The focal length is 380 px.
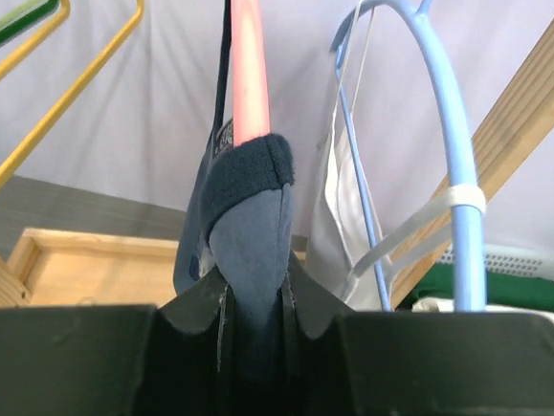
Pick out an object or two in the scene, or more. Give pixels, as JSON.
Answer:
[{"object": "blue hanger", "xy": [454, 156]}, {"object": "pink hanger", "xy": [249, 69]}]

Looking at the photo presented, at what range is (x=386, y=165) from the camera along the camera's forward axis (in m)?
0.563

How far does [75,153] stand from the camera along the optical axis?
643 mm

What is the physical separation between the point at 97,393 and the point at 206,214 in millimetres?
88

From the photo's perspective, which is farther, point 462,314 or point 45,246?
point 45,246

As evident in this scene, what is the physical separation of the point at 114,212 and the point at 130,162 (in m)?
0.114

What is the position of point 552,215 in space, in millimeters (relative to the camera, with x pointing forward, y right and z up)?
(589, 430, -12)

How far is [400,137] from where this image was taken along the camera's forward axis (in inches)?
20.51

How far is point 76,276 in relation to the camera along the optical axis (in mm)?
594

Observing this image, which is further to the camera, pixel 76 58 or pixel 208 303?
pixel 76 58

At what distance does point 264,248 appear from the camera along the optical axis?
4.14 inches

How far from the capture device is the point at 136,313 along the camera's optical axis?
0.116 feet

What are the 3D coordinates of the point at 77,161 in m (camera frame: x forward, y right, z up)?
(0.657, -0.357, 0.084)

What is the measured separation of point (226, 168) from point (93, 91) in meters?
0.520

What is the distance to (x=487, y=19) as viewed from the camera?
1.296 ft

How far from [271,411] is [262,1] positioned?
0.428 metres

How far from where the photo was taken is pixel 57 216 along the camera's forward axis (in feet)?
2.184

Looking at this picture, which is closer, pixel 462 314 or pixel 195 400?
pixel 462 314
